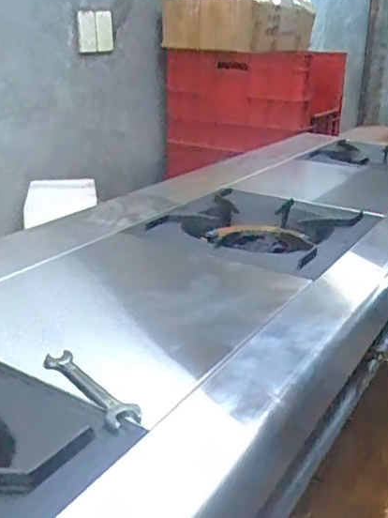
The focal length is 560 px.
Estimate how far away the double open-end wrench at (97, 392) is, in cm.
44.5
